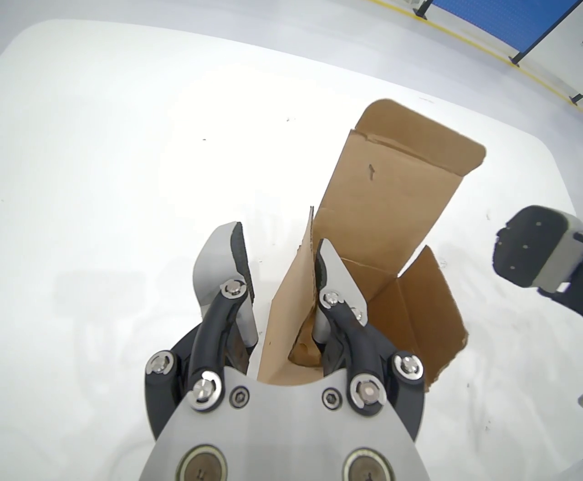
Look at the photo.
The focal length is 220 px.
the depth at point 67,304? 0.171m
How much farther off is point 444,456 than point 227,308? 0.121m
what is distance of the shorter panel located at 432,314 to the camera 0.121m
Please report the distance between the lens and point 293,215. 0.243m
So how far away from us is point 448,253 in this picture? 0.276m
